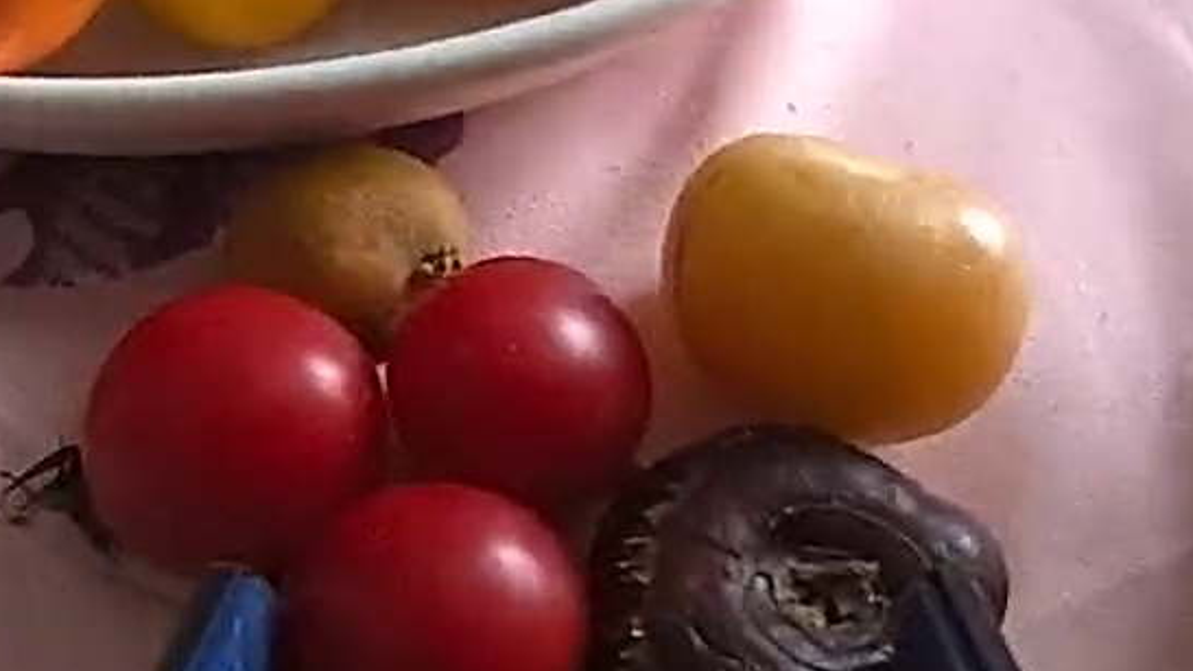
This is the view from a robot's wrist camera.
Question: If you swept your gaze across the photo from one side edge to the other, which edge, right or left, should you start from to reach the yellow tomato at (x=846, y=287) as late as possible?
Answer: left

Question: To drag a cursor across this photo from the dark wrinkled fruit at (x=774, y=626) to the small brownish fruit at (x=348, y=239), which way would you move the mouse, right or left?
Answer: left

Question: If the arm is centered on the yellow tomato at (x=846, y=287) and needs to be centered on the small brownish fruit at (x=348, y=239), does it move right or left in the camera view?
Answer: left

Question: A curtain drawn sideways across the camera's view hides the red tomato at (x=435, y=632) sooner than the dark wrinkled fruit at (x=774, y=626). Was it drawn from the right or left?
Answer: left

